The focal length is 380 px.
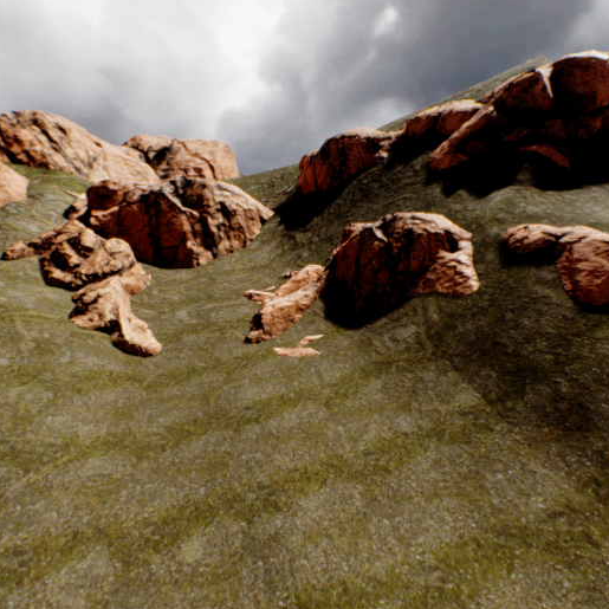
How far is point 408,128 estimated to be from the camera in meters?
25.2

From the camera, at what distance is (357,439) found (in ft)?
35.4

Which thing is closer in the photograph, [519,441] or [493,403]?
[519,441]

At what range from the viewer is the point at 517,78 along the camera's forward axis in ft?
64.3

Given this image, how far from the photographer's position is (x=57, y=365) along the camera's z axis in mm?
14311

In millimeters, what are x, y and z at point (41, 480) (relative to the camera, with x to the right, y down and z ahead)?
(-7465, 5022, 10354)

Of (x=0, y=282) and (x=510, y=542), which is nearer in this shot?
(x=510, y=542)

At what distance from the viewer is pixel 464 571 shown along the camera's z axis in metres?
7.41

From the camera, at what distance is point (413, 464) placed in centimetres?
975

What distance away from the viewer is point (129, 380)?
47.0 feet

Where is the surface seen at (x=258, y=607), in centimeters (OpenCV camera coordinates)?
(-93, 614, 728)

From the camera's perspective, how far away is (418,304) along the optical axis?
48.6ft

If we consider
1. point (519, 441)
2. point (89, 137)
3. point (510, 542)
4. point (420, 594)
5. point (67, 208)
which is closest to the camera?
point (420, 594)

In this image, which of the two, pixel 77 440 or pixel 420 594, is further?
pixel 77 440

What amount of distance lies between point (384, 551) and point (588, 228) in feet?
42.3

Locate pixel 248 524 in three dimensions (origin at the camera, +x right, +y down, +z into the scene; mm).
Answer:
(-1362, 5397, 8923)

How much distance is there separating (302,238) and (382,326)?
11.5 m

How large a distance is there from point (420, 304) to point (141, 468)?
1120 cm

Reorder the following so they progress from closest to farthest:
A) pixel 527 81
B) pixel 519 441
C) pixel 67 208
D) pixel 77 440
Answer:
pixel 519 441 < pixel 77 440 < pixel 527 81 < pixel 67 208

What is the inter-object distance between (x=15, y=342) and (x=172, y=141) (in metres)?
52.4

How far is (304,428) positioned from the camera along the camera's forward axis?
11422 mm

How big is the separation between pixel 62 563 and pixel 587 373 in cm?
1401

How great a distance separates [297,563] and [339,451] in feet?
10.6
